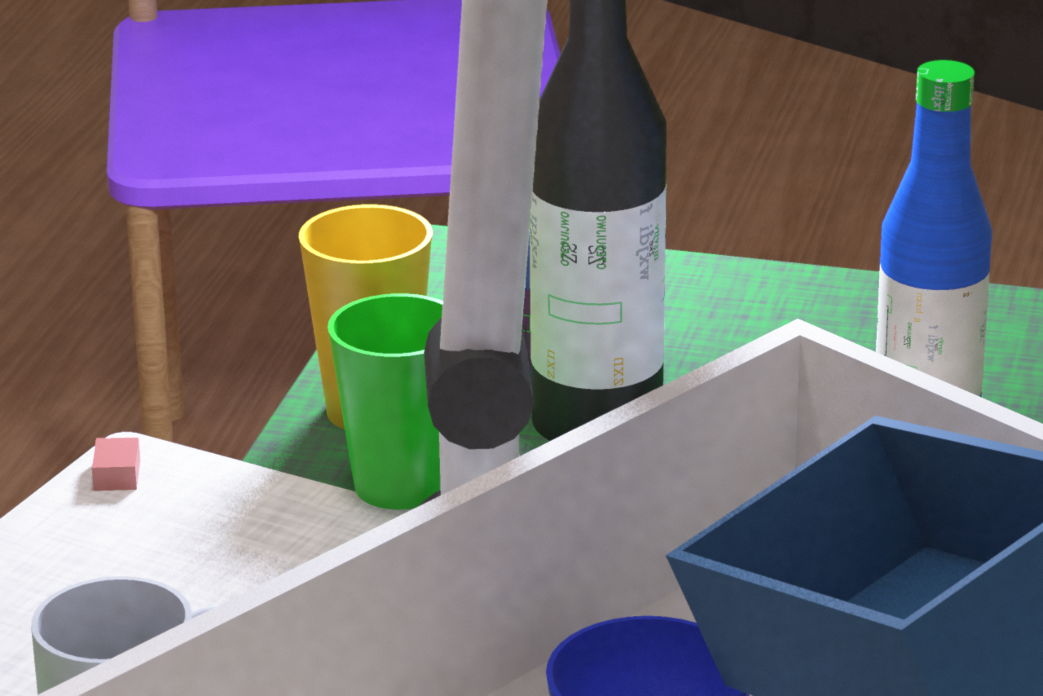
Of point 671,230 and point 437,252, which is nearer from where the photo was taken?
point 437,252

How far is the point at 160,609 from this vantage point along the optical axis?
61.00 inches

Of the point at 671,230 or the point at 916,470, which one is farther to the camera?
the point at 671,230

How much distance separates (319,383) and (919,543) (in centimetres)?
46.1

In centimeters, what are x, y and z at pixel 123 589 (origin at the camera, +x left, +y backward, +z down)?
(19.2, -155.1, 11.6)

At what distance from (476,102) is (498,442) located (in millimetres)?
185

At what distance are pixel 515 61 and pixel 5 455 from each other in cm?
193.1

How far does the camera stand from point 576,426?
71.88 inches

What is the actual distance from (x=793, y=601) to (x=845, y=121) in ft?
9.08

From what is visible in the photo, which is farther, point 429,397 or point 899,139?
point 899,139

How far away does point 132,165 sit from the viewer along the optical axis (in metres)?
2.94

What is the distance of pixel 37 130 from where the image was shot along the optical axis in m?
4.14

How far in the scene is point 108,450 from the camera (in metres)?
1.80

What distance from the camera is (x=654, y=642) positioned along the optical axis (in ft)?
5.27

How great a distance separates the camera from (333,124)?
3020 mm

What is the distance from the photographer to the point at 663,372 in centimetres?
191.2

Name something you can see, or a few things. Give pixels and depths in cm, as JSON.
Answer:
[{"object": "cup", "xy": [387, 397], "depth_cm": 173.2}, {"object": "block", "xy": [116, 464], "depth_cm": 179.1}]

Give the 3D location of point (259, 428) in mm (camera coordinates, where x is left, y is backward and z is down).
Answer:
(280, -3447, 86)
